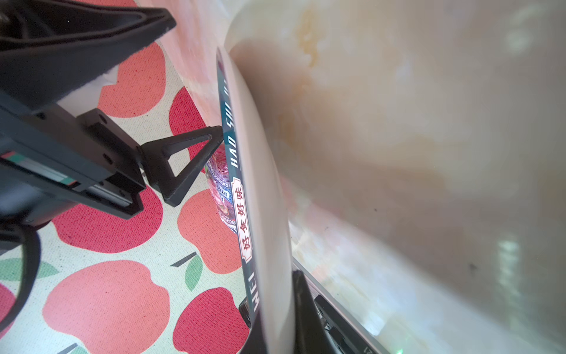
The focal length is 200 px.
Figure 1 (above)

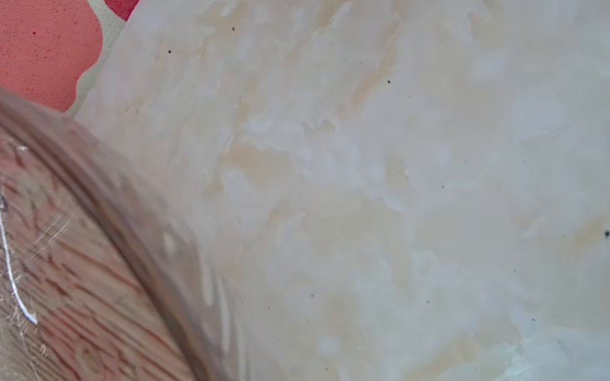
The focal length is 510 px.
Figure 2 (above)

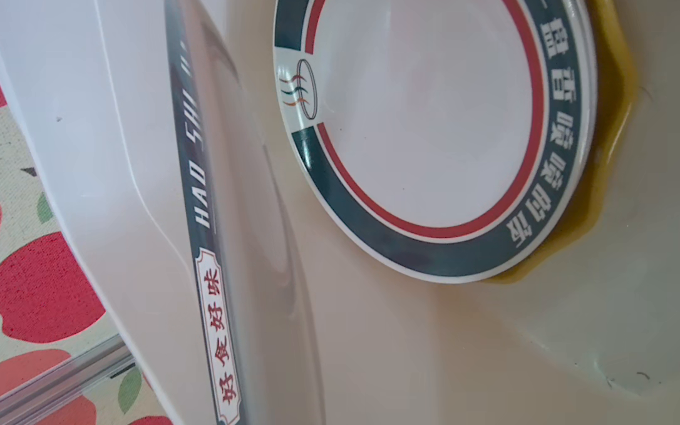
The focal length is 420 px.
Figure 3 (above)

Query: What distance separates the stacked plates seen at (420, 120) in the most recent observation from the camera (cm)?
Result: 22.1 centimetres.
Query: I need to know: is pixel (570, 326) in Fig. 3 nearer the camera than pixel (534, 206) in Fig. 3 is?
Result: No.
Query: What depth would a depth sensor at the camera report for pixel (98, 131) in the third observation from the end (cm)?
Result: 14.2 centimetres.
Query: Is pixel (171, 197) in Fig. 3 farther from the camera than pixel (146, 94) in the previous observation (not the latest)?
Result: No.
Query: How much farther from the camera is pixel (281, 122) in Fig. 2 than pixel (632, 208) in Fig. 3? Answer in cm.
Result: 13.9 centimetres.
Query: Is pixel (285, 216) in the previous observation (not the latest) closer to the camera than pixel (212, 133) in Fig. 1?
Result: No.
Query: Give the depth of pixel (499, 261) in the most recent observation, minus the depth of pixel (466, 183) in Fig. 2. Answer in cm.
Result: -6.0 centimetres.
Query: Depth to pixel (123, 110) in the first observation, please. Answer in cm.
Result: 30.8 centimetres.
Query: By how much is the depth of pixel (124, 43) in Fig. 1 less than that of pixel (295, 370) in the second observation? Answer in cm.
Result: 23.1 centimetres.
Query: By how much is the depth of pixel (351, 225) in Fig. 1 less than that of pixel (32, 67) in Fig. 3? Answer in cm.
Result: 9.5 centimetres.
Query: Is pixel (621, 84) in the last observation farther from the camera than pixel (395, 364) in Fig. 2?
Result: No.
